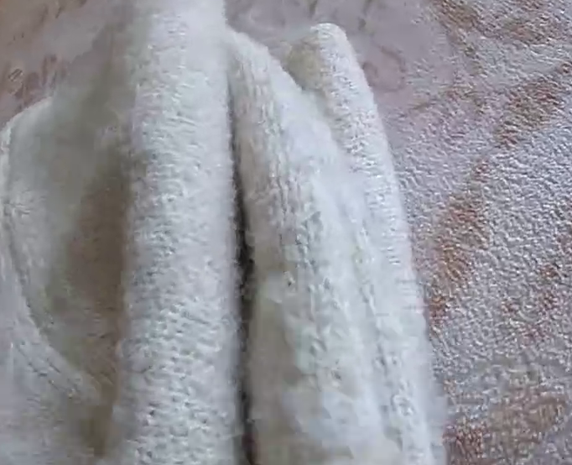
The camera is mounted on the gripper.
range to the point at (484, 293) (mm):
119
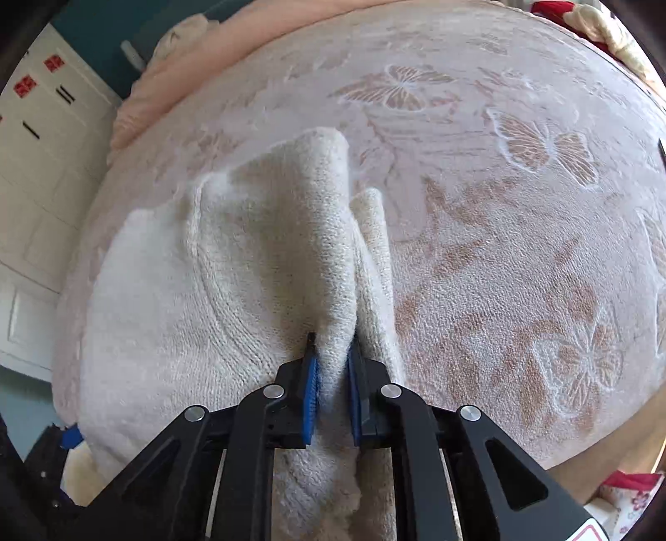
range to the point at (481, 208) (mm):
142
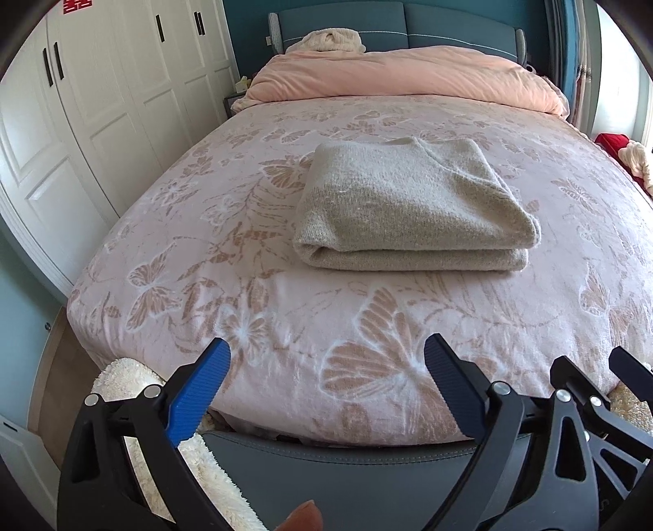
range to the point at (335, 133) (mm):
533
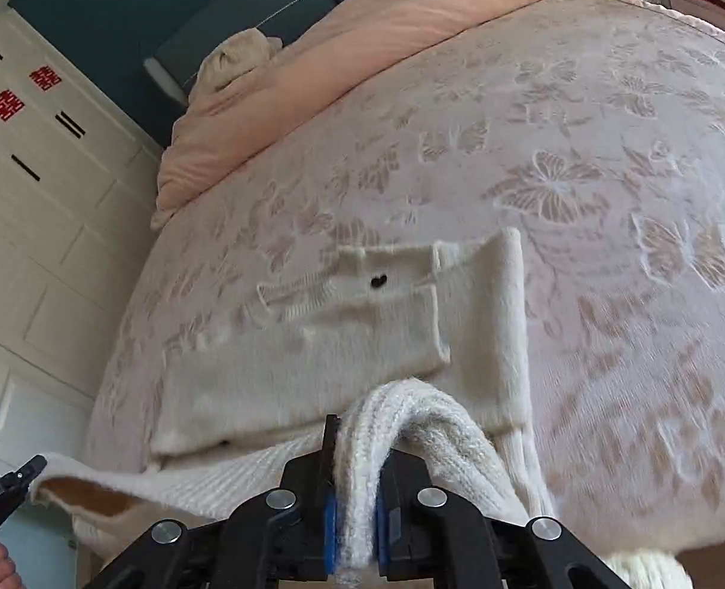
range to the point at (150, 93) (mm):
1729
